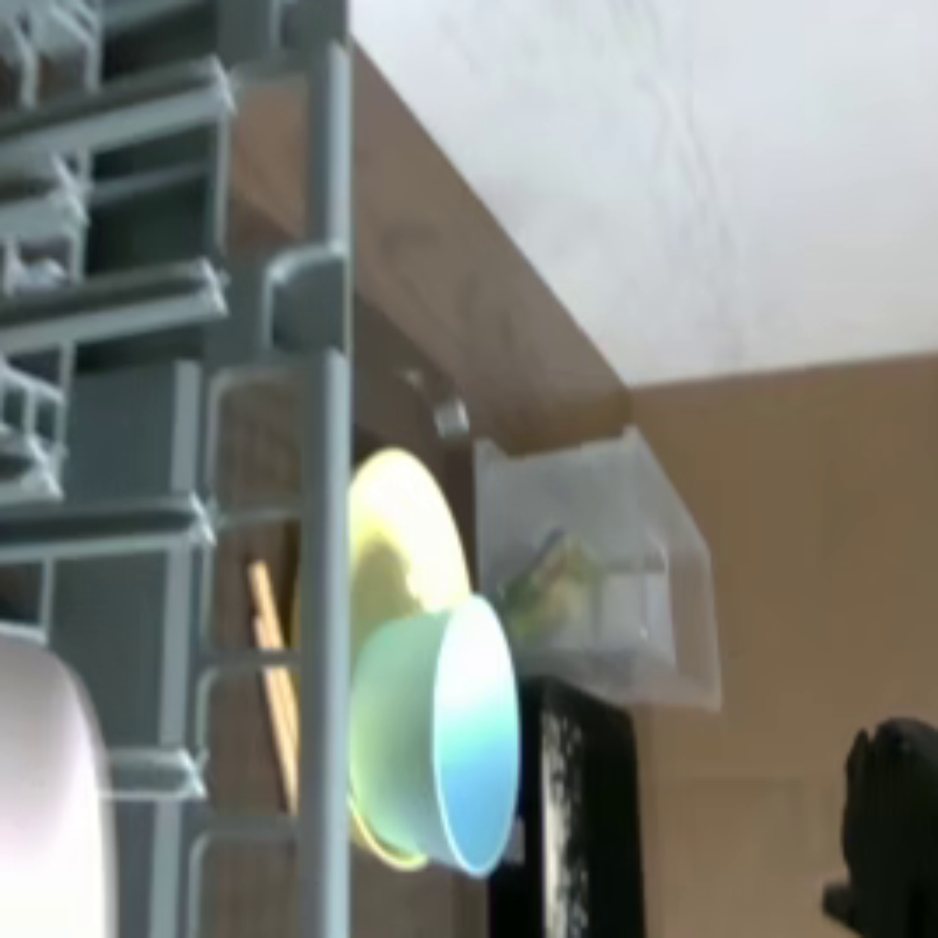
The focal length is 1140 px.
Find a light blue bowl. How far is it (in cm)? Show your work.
Location: (432, 684)
Opposite edges: (435, 614), (435, 862)
Size in the image = 862 - 614 = 248 px
Real size ≈ 10.1 cm
Depth = focal length * real size / size in the image = 1140 * 10.1 / 248 = 46.4 cm
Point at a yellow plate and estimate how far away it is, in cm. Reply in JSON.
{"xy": [407, 554], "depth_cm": 56.8}
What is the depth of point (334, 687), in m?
0.276
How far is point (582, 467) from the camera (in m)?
0.676
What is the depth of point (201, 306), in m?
0.261
